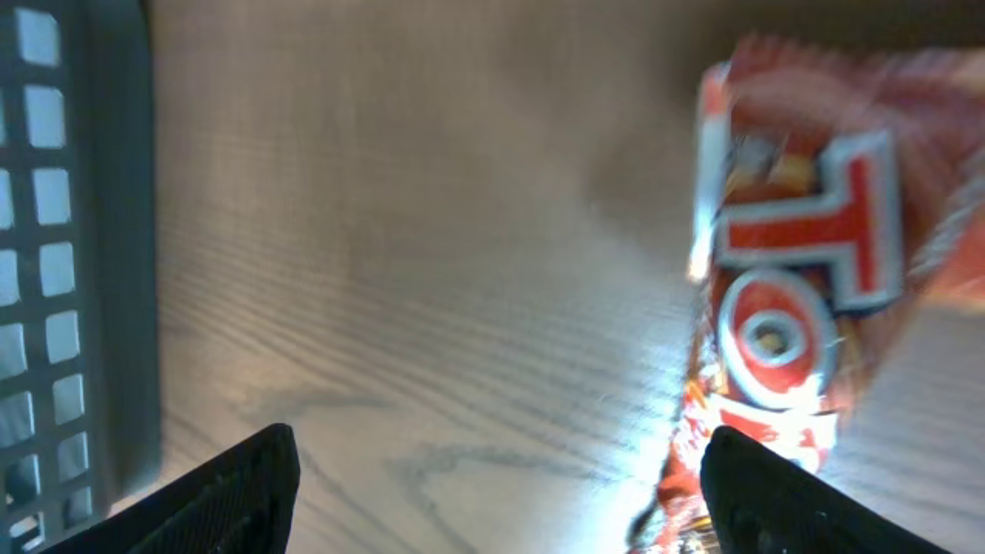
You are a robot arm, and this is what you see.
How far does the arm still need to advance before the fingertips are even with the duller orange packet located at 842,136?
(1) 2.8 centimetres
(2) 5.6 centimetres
1
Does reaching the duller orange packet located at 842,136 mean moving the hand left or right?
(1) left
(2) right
2
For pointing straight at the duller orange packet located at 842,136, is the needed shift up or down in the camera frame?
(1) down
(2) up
2
